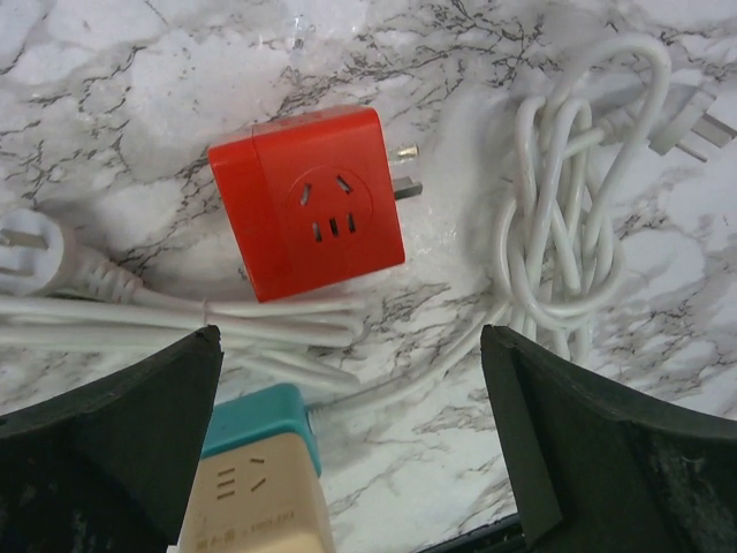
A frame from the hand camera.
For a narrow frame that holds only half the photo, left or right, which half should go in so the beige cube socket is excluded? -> right
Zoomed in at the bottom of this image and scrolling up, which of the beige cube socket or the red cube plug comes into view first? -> the beige cube socket
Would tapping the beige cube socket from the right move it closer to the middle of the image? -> no
